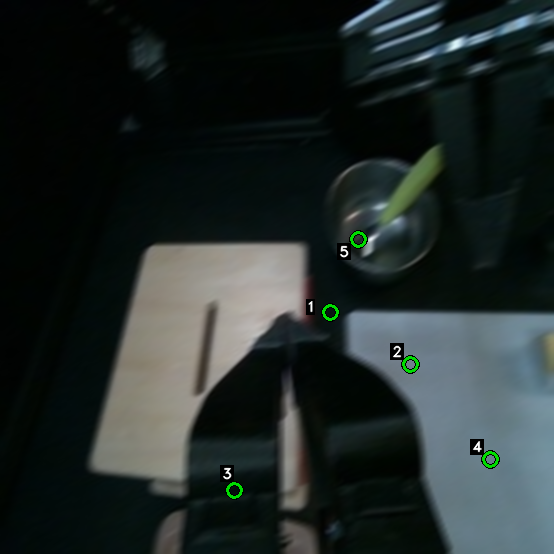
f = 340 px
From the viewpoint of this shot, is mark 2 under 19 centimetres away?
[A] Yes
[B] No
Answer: [B] No
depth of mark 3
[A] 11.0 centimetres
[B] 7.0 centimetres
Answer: [B] 7.0 centimetres
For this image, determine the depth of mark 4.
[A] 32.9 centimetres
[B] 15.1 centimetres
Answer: [A] 32.9 centimetres
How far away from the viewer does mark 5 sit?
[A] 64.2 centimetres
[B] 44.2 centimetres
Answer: [B] 44.2 centimetres
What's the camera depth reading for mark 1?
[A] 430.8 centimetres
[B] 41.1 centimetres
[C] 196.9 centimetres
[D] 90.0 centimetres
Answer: [B] 41.1 centimetres
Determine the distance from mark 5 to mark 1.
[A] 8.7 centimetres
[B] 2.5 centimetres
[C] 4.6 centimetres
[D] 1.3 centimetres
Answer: [A] 8.7 centimetres
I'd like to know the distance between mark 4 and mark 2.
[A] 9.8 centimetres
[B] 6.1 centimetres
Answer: [A] 9.8 centimetres
